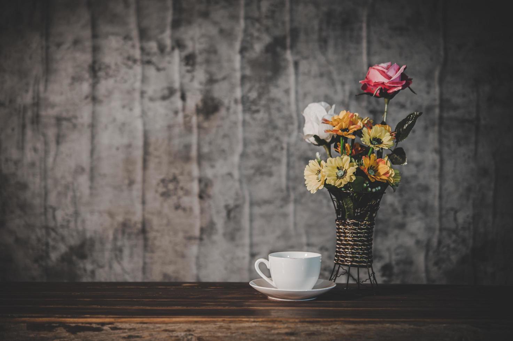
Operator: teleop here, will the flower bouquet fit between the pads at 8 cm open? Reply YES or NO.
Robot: NO.
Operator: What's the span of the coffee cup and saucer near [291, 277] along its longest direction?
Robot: 13.8 cm.
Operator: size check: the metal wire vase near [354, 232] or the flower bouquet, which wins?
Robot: The flower bouquet.
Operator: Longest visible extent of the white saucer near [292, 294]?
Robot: 13.8 cm.
